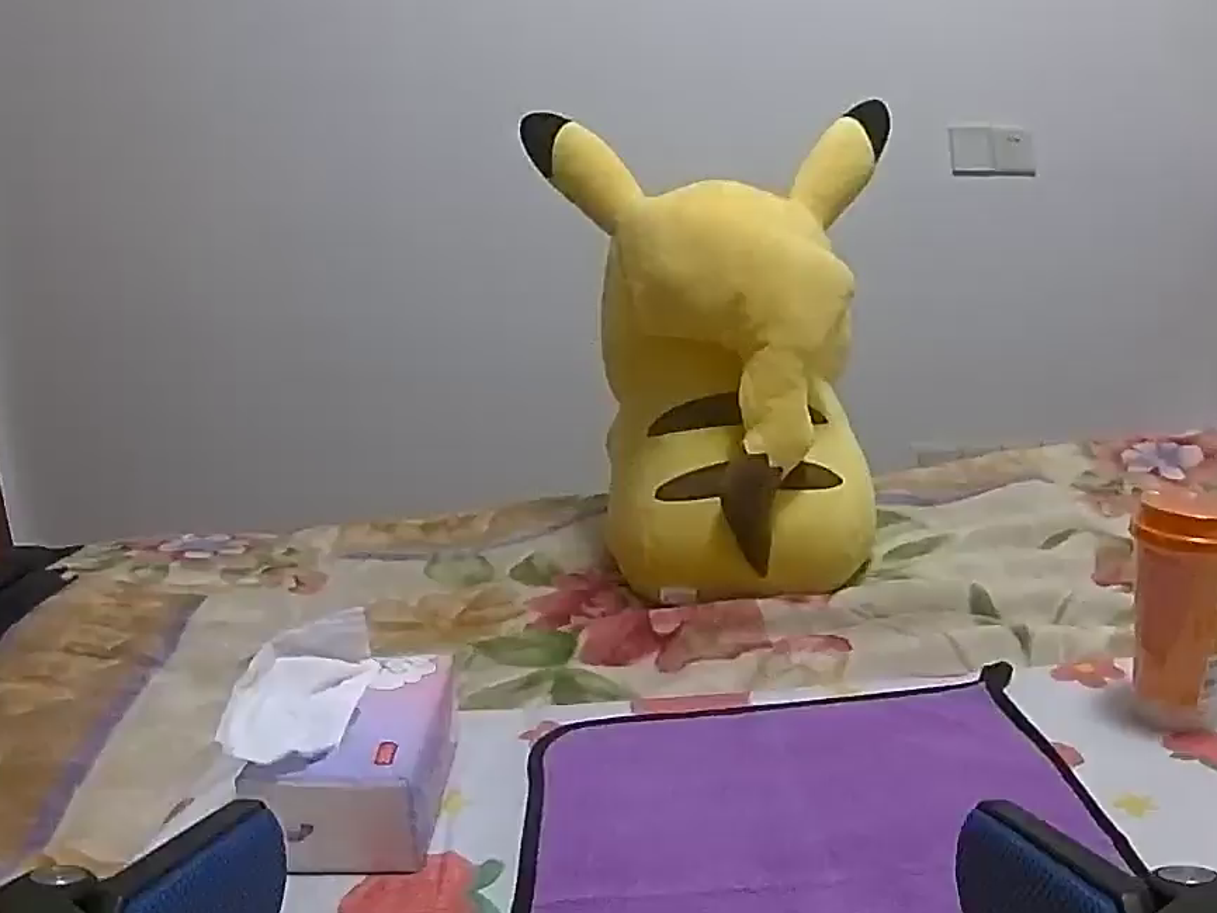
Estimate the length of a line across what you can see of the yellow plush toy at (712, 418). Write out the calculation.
Physical span ≈ 35.3 cm
Opposite edges: (705, 180), (719, 598)
Span in the image = √((719 − 705)² + (598 − 180)²) = 418 px
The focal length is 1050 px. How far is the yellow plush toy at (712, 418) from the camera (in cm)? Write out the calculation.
Depth = focal length × physical span ÷ span in the image = 1050 × 35.3 ÷ 418 = 88.7 cm
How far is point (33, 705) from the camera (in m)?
0.68
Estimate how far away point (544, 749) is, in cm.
61.0
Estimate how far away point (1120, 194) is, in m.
1.77
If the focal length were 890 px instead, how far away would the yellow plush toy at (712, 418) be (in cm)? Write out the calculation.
Depth = focal length × physical span ÷ span in the image = 890 × 35.3 ÷ 418 = 75.2 cm
